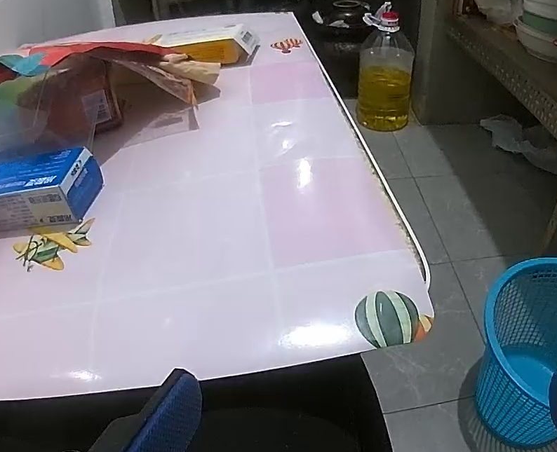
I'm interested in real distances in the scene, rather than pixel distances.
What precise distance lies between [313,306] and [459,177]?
944 millimetres

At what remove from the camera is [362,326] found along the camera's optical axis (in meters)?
0.191

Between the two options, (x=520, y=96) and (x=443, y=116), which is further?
(x=443, y=116)

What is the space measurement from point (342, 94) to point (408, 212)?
0.604 metres

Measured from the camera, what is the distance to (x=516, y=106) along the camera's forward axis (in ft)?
3.817

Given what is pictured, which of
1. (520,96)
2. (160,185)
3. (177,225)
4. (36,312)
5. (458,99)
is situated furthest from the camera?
(458,99)

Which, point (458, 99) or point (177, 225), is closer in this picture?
point (177, 225)

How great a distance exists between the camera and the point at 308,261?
0.225 meters

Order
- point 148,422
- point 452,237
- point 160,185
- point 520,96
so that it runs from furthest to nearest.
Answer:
point 452,237, point 520,96, point 160,185, point 148,422

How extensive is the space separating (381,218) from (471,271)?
647mm

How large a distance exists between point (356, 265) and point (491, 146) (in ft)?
3.576

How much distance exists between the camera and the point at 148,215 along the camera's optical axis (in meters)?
0.270

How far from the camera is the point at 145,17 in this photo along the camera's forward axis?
1529mm

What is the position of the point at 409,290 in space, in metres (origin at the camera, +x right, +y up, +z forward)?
(0.063, -0.031, 0.201)

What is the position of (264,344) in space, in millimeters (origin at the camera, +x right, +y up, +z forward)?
(-7, -53, 191)

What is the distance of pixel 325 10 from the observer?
4.217 feet

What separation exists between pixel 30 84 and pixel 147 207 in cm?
14.4

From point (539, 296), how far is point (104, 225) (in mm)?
585

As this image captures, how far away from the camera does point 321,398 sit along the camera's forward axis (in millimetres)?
223

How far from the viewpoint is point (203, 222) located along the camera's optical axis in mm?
258

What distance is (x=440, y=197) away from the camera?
0.975 m

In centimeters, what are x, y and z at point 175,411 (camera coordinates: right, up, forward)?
(-2.7, -4.5, 9.9)
